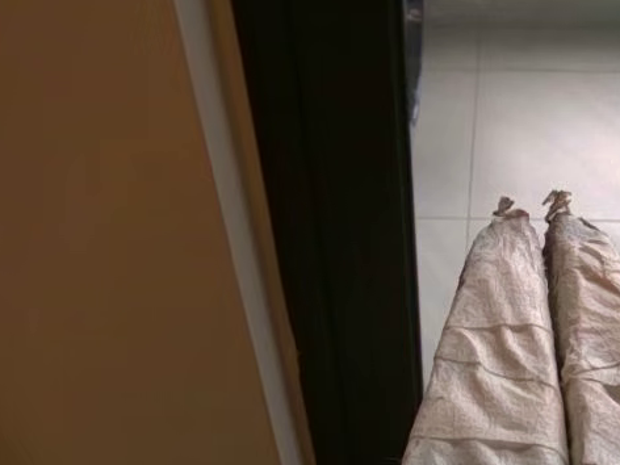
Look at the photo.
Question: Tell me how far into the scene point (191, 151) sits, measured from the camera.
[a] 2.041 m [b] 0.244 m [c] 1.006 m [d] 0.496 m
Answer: d

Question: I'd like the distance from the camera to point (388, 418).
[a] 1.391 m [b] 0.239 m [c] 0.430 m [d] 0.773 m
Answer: d

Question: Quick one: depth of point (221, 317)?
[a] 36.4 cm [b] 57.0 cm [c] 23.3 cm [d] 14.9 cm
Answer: b

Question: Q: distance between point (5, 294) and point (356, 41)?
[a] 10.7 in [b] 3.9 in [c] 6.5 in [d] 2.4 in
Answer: a

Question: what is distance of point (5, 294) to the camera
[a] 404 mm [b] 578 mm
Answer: b

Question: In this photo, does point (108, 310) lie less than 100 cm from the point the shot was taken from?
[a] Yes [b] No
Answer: a

